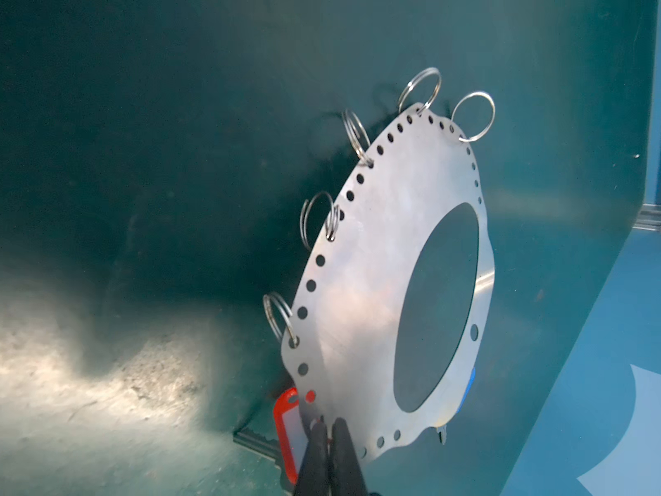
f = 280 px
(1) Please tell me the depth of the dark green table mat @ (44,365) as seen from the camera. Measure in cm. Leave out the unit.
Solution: 8.1
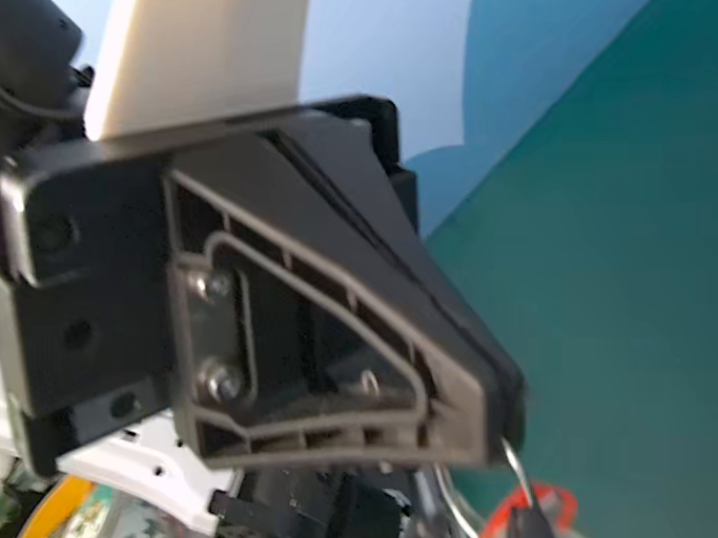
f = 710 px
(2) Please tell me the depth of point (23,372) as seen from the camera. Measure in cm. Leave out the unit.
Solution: 15.3
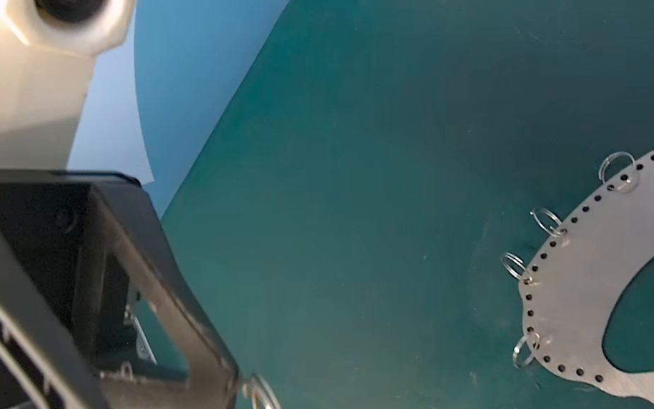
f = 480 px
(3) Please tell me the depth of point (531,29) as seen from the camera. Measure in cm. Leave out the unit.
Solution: 40.8
